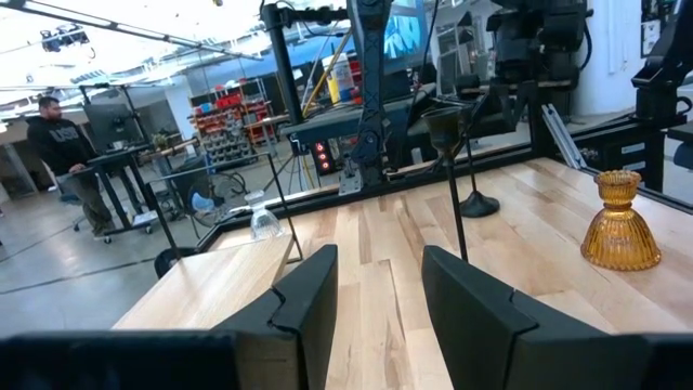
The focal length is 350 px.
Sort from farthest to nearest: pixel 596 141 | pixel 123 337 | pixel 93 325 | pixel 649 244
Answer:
1. pixel 93 325
2. pixel 596 141
3. pixel 649 244
4. pixel 123 337

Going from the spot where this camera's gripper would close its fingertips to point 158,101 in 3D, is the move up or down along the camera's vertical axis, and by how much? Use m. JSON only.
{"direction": "up", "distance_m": 1.044}

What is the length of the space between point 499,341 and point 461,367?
21 millimetres

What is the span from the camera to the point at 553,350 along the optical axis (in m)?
0.049

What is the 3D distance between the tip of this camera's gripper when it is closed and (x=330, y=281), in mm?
27

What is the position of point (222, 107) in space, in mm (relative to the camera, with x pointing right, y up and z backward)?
(-1322, 948, -3637)

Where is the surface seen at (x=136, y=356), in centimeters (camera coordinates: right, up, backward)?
(-2.2, -1.6, -3.5)

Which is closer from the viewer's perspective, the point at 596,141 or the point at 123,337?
the point at 123,337

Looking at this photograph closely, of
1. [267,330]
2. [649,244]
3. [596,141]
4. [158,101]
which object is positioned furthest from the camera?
[158,101]

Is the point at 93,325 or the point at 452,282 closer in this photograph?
the point at 452,282

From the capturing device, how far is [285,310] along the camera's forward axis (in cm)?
6.5

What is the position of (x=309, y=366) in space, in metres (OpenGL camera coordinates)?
(-0.008, -0.032, -0.067)

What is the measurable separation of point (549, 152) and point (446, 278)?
652 mm

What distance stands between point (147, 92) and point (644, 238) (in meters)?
4.218

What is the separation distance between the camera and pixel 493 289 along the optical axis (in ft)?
0.246

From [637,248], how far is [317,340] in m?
0.392

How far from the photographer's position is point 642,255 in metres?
0.337

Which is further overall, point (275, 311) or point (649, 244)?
point (649, 244)

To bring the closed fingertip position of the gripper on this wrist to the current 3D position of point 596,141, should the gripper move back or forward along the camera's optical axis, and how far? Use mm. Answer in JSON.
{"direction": "forward", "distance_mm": 516}

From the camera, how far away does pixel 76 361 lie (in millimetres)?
35

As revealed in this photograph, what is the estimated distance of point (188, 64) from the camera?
142.20 inches

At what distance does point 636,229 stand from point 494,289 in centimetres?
37.5

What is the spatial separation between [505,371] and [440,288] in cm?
3.0

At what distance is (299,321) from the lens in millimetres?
61

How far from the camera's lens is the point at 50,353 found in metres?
0.035

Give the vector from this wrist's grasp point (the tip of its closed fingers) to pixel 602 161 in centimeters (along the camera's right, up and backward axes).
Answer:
(45.4, 8.7, -52.6)

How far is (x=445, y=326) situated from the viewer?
0.286ft
